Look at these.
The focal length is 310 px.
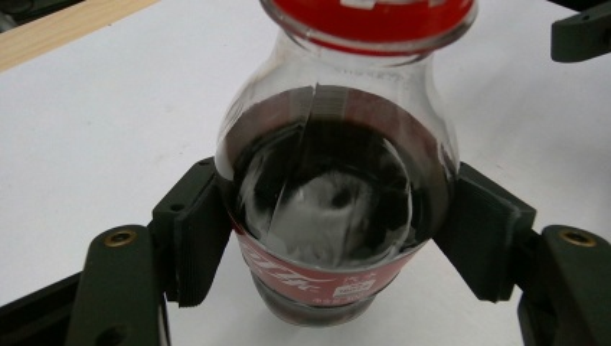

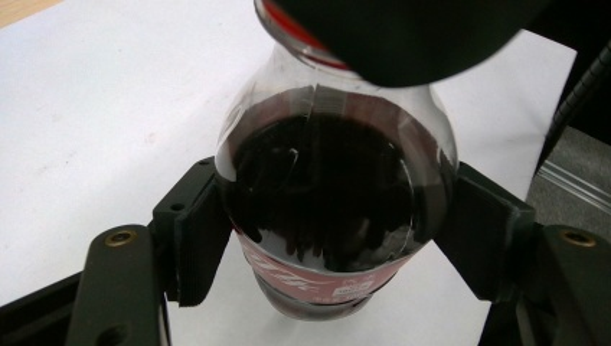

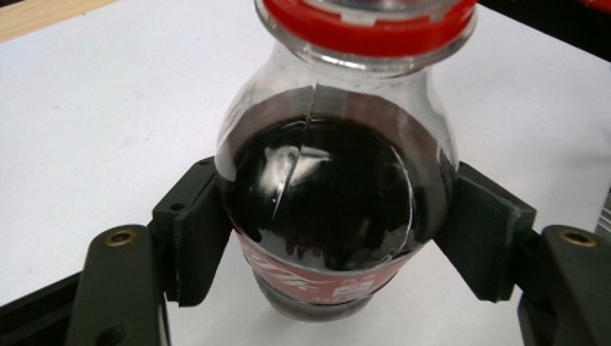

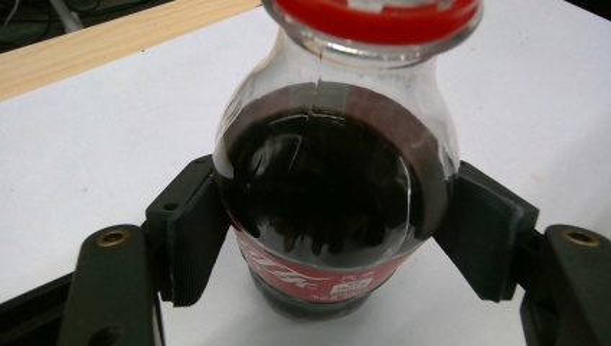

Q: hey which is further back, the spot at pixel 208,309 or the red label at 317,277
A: Probably the spot at pixel 208,309.
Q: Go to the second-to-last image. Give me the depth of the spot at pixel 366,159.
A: Estimated at 70 millimetres.
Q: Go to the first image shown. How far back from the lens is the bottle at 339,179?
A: About 69 millimetres.
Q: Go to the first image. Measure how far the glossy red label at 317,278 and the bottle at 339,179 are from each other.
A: approx 28 millimetres
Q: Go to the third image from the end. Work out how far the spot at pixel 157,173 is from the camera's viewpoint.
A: I'd estimate 238 millimetres.
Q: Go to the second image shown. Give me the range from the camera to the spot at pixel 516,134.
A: It's 287 millimetres away.
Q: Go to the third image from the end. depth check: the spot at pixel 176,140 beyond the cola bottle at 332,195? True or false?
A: True
